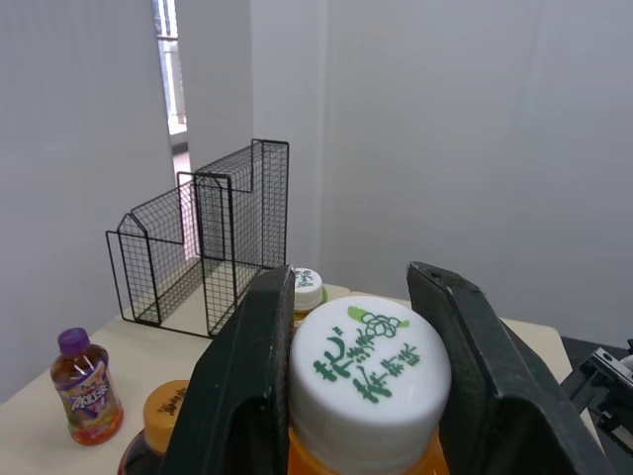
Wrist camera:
the spot at pixel x=135, y=41 z distance from camera:
761 millimetres.
spatial distance the white cap @ x=367, y=371 to the spot at pixel x=135, y=41:
886 millimetres.
distance camera to the white cap @ x=367, y=371:
69 millimetres.
dist the spot at pixel x=437, y=382 to the spot at pixel x=249, y=359:
33 millimetres.
the spot at pixel x=344, y=351 z distance from camera:
73 millimetres.
